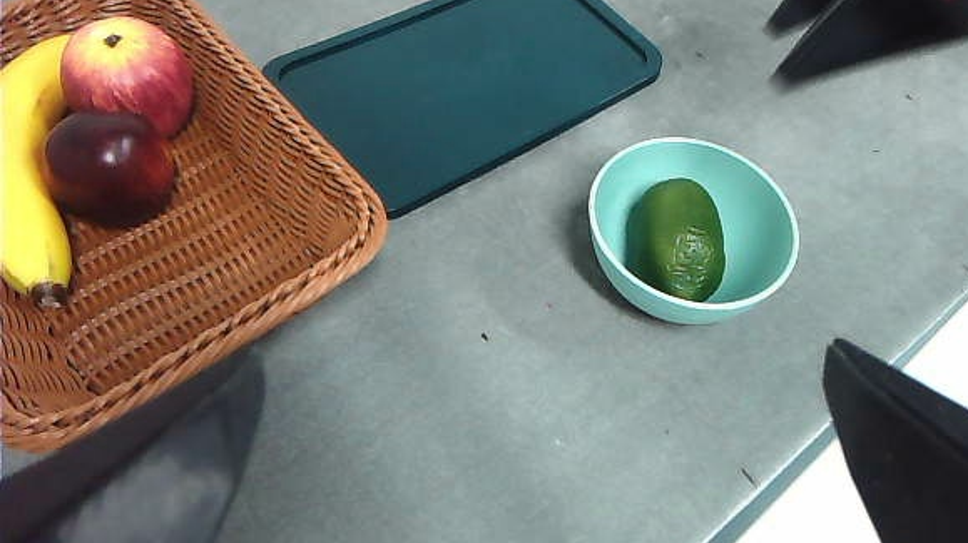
Prompt: From the jaws, how far left or right is the banana at <25, 182> in inches?
Response: left 11.0 in

Prompt: does the dark maroon fruit at <111, 164> fall within 30 in of gripper tips
Response: yes

Prompt: How far would my fingertips travel in a straight line to get to the red-orange apple at <124, 74> in inches?
Response: 15.7 in

Prompt: The banana at <25, 182> is how far from the camera in inches?
Response: 16.0 in

